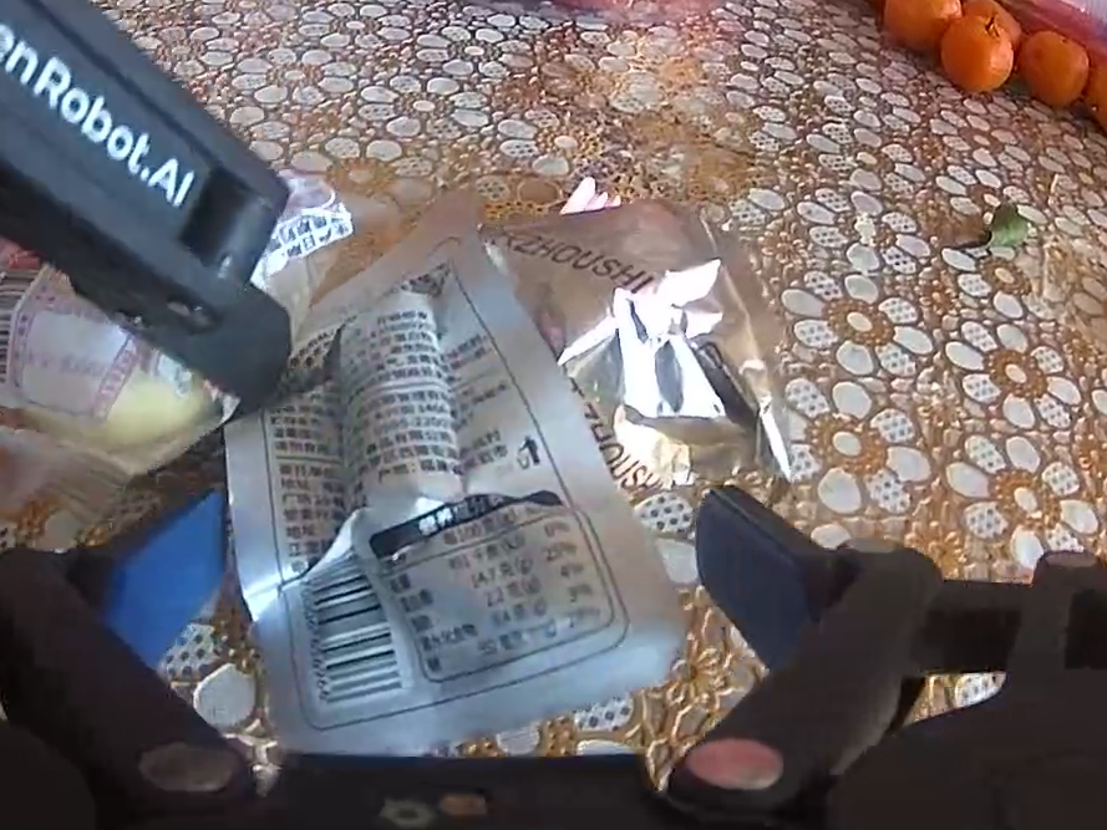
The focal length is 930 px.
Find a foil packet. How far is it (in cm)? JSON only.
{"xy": [447, 570], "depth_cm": 13.3}
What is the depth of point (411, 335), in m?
0.163
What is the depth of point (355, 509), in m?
0.141
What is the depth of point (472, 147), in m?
0.279
